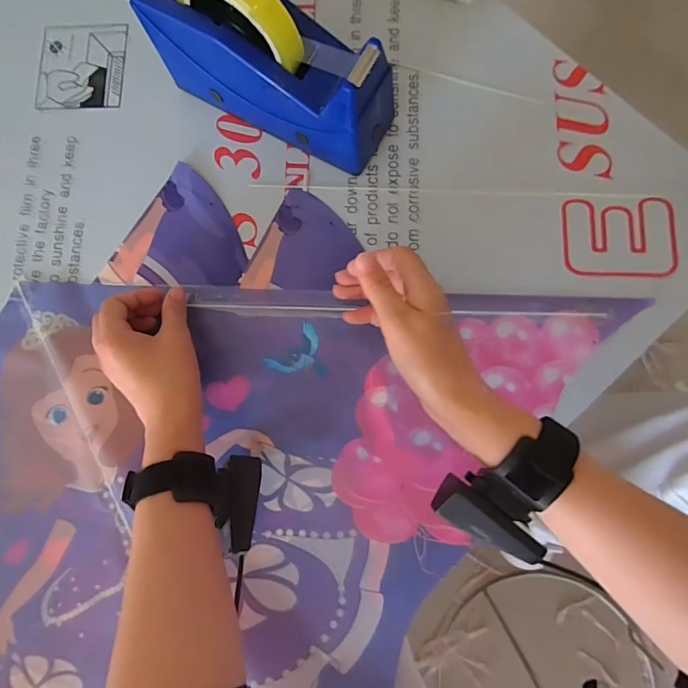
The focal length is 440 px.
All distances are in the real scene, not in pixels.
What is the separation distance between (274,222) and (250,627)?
33.8cm

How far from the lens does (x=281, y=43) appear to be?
1.058ft

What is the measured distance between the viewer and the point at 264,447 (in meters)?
0.379

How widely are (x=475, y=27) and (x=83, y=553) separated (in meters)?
0.592

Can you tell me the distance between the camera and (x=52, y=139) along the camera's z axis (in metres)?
0.437

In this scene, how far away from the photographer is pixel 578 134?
0.393 meters

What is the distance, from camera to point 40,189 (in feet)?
1.416

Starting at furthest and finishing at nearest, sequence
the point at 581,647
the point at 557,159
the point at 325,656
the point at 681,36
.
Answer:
1. the point at 681,36
2. the point at 581,647
3. the point at 557,159
4. the point at 325,656

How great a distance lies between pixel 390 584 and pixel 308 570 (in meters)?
0.067

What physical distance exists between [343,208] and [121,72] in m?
0.272

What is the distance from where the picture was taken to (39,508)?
1.275 feet

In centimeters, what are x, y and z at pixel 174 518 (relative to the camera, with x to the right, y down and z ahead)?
(-10.6, 10.9, 28.1)

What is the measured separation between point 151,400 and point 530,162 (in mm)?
370

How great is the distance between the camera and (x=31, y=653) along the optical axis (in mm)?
372

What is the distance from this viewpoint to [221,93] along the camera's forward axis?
15.47 inches

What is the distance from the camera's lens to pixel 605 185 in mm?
384

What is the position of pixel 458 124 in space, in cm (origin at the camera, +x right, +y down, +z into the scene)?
(10.5, -20.2, 39.9)

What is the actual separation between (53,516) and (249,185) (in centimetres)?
34.1

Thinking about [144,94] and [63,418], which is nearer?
[63,418]

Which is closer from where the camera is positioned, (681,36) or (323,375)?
(323,375)

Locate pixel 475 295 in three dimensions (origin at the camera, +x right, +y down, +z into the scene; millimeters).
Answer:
(115, -43, 384)

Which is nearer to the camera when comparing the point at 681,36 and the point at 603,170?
the point at 603,170

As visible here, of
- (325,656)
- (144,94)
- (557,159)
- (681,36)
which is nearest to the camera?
(325,656)
